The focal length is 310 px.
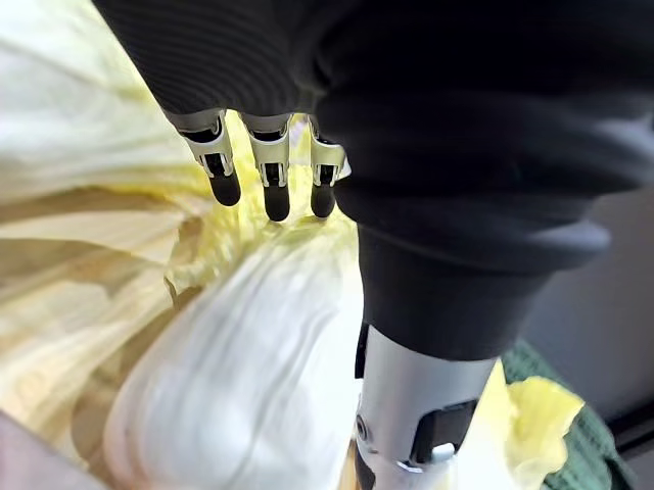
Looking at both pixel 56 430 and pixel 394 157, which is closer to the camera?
pixel 394 157

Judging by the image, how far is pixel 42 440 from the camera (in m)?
0.114

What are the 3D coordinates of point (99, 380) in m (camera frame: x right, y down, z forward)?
(-0.101, 0.054, 0.133)

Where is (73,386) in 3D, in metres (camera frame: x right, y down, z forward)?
(-0.109, 0.055, 0.128)

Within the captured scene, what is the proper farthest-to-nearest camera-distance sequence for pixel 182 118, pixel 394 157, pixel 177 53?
pixel 182 118, pixel 177 53, pixel 394 157

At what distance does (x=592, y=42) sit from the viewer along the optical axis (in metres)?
0.037

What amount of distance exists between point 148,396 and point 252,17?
140 millimetres

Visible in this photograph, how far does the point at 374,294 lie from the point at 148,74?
85mm

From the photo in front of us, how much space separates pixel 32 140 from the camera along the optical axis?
16.1 centimetres

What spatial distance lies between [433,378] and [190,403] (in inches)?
4.27

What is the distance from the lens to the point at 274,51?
6.5 cm

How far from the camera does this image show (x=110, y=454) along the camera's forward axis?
120mm

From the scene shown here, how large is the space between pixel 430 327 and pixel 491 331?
0.012 m

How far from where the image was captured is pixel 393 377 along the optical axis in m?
0.068

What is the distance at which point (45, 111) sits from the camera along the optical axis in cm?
16.6

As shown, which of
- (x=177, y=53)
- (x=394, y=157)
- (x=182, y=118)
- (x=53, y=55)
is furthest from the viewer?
(x=53, y=55)

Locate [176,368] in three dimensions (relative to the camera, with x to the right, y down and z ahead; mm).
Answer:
(-70, 51, 137)

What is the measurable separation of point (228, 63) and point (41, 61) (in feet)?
0.541

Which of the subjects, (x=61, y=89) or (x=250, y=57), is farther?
(x=61, y=89)

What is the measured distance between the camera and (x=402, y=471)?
7.9cm

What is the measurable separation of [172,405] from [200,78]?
122 millimetres

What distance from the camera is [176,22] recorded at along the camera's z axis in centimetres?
6.5

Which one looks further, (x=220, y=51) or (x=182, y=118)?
(x=182, y=118)
